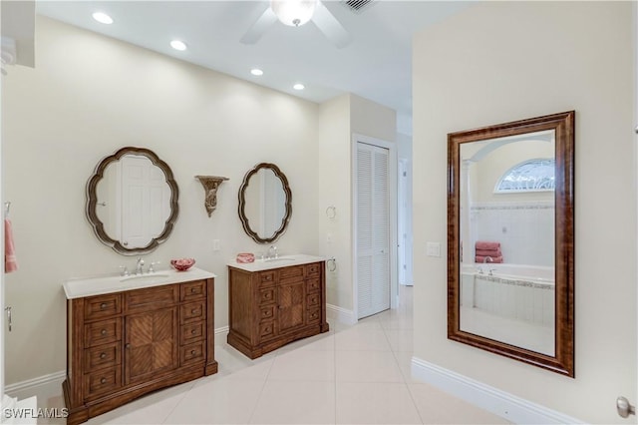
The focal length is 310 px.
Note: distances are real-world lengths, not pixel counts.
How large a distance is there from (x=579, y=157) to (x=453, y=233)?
0.90 m

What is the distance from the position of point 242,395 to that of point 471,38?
327cm

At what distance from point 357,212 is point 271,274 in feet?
4.83

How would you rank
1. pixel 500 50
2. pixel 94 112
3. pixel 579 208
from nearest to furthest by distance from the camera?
pixel 579 208, pixel 500 50, pixel 94 112

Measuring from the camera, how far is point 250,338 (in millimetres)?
3061

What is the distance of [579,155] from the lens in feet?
6.01

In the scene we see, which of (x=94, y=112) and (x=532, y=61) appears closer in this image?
(x=532, y=61)

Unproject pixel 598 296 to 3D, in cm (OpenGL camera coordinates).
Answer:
(162, -49, -177)

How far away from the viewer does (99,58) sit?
2.67m

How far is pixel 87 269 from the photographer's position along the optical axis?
8.54 feet

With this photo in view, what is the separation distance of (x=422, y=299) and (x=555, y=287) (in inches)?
37.5

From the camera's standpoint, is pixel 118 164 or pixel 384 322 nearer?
pixel 118 164

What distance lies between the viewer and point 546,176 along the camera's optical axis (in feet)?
6.45

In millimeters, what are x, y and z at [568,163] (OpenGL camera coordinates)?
(1515, 299, -1854)

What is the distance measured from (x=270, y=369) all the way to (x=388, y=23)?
126 inches

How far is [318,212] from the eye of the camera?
14.4 ft

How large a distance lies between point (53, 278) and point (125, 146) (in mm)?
1242

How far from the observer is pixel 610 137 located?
1.73 meters

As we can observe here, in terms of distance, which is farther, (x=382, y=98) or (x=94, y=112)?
(x=382, y=98)

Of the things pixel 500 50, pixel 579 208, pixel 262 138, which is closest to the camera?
pixel 579 208

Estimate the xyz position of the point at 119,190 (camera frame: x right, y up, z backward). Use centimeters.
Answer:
(-180, 20, -275)

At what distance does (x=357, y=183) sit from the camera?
13.4 ft

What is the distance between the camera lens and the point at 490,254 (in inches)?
88.1
